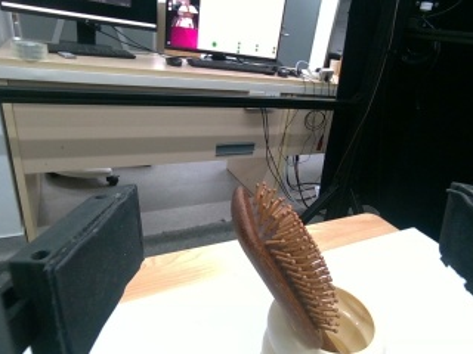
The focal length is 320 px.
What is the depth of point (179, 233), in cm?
156.0
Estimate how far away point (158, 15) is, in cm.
153.7
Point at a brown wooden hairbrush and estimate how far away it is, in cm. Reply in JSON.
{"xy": [280, 248], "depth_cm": 20.1}
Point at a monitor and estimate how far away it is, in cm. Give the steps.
Position in the image: (223, 28)
Edges: (166, 30), (281, 30)
Apparent size = 281 - 166 = 115 px
True size ≈ 61.7 cm
Depth = focal length · true size / apparent size = 320 · 61.7 / 115 = 171.7 cm
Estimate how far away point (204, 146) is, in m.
1.538
